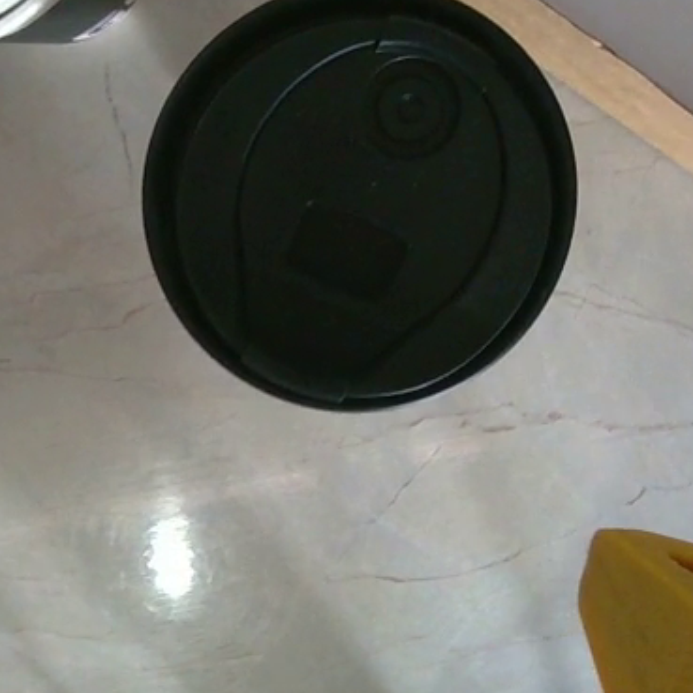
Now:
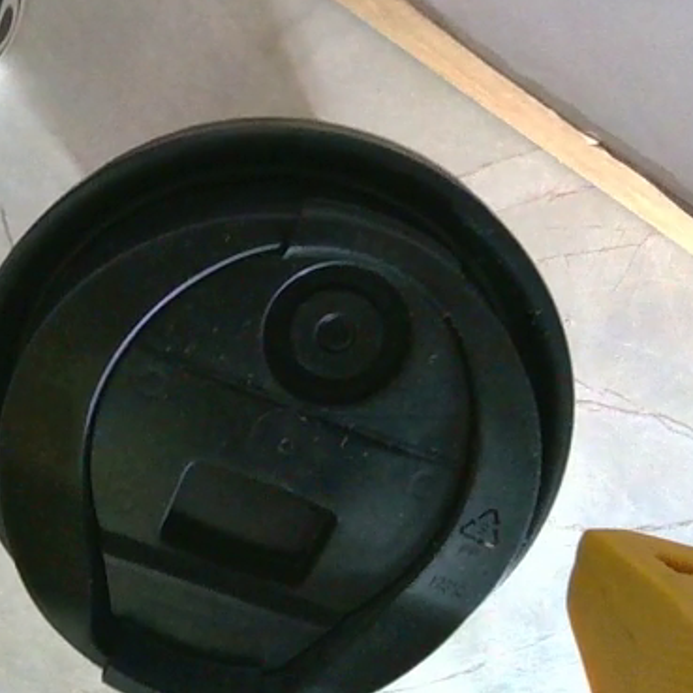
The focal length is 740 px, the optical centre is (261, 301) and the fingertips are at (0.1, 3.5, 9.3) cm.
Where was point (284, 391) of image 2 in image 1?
[374, 149]
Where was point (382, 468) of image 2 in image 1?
[440, 206]
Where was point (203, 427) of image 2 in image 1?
[319, 174]
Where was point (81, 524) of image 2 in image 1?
[232, 250]
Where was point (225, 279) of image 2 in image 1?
[337, 66]
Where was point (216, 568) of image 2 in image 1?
[319, 284]
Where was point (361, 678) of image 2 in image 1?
[420, 369]
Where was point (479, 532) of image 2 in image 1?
[506, 263]
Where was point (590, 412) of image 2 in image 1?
[611, 316]
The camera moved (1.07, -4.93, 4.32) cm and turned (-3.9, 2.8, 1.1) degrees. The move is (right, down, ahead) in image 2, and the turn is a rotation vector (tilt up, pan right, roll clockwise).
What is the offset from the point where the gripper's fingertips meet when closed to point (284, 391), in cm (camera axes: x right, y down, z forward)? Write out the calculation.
In image 1: (374, 149)
Lens distortion: small
With the camera's turn undone = (374, 149) rotated by (3.9, -2.8, -1.1) degrees = (335, 95)
Disparity in y = 95 − 391 = -296 px
Pixels from centre = 95 − 301 = -206 px
Depth = (focal length × move down − pixels from centre × move ahead) / disparity = (740 × (-4.93) − (-206) × 4.32) / (-296) = (-3648.2 − (-889.92)) / (-296) = -2758.28 / (-296) = 9.3 cm
Right of the camera = (x − centre x) × depth / focal length = (284 − 261) × 9.3 / 740 = 0.3 cm
Down from the camera = (y − centre y) × depth / focal length = (391 − 301) × 9.3 / 740 = 1.1 cm
Offset = (right, down, depth) − fingertips = (0.3, 1.1, 9.3) − (0.1, 3.5, 9.3) = (0.2, -2.4, 0.0) cm
Between the fingers? no
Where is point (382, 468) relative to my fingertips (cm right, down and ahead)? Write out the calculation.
In image 1: (440, 206)
Lens distortion: small
With the camera's turn undone = (440, 206) rotated by (3.9, -2.8, -1.1) degrees = (402, 152)
Disparity in y = 152 − 468 = -316 px
Pixels from centre = 152 − 301 = -149 px
Depth = (focal length × move down − pixels from centre × move ahead) / disparity = (740 × (-4.93) − (-149) × 4.32) / (-316) = (-3648.2 − (-643.68)) / (-316) = -3004.52 / (-316) = 9.5 cm
Right of the camera = (x − centre x) × depth / focal length = (382 − 261) × 9.5 / 740 = 1.6 cm
Down from the camera = (y − centre y) × depth / focal length = (468 − 301) × 9.5 / 740 = 2.1 cm
Offset = (right, down, depth) − fingertips = (1.6, 2.1, 9.5) − (0.1, 3.5, 9.3) = (1.5, -1.4, 0.2) cm
Between the fingers? maybe
